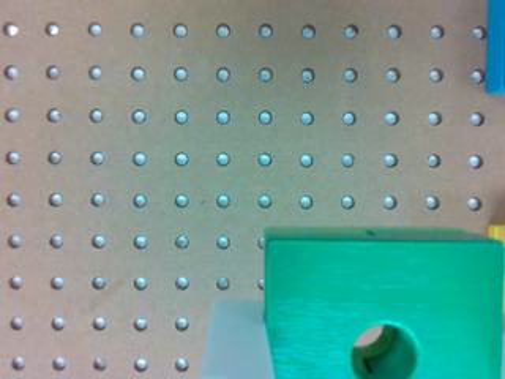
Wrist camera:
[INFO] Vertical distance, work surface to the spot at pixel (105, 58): 0.0 inches.
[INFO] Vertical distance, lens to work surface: 11.5 inches.
